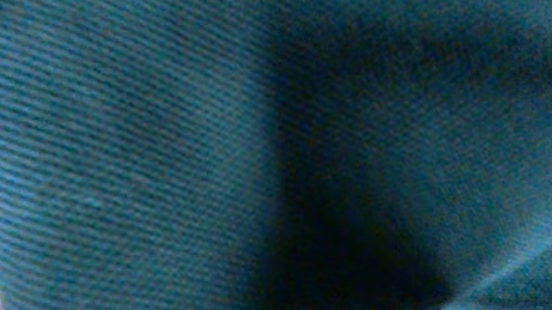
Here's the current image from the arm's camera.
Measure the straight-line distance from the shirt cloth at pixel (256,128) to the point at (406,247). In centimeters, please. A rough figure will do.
~4 centimeters
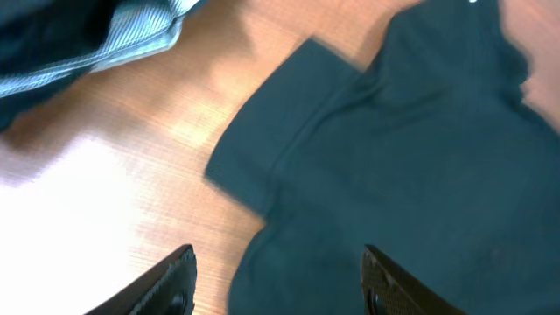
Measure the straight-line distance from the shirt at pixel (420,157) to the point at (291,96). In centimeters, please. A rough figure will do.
~17 centimeters
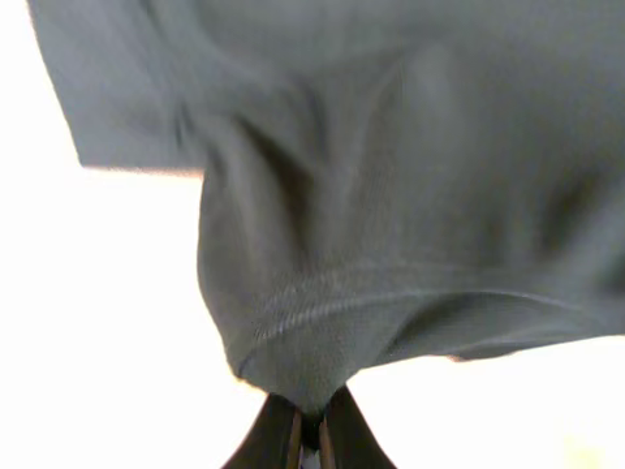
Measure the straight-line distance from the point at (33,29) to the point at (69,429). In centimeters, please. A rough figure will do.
~22 centimeters
